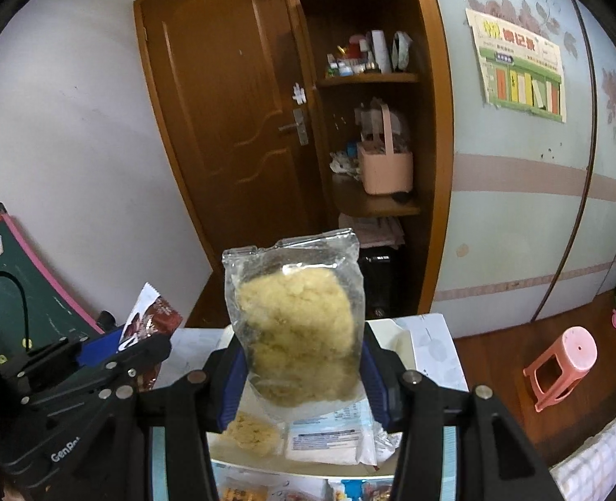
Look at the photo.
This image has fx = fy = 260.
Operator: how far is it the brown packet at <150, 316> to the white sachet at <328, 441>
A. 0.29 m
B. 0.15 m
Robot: A.
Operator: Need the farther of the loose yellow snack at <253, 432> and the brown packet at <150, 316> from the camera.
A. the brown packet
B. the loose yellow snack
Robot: B.
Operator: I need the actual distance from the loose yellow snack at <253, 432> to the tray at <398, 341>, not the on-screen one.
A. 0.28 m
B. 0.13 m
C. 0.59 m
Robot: A.
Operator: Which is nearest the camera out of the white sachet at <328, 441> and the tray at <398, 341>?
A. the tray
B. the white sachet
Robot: B.
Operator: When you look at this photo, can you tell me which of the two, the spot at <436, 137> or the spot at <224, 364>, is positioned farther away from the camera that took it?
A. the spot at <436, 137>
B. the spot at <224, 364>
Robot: A.
